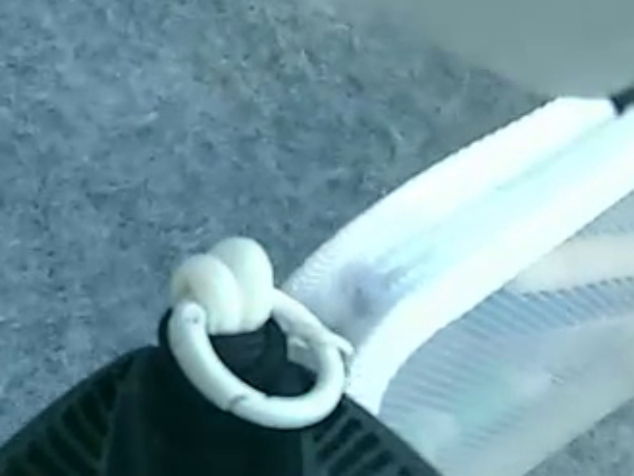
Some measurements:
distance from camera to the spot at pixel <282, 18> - 30.0cm
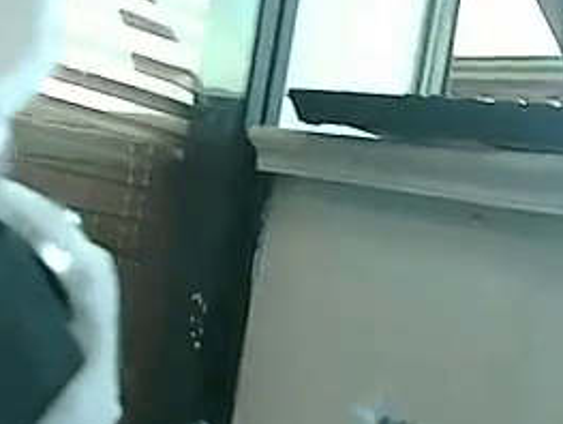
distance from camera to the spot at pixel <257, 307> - 71.0cm
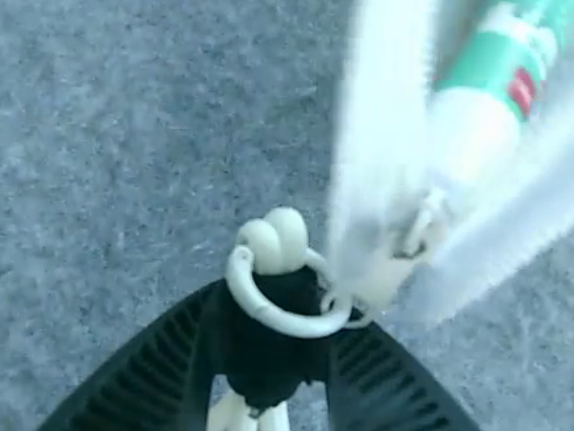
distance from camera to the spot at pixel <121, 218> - 19.8cm
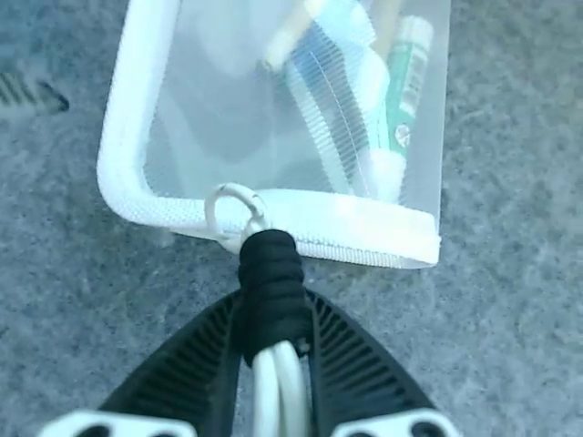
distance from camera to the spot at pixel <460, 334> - 17.2cm
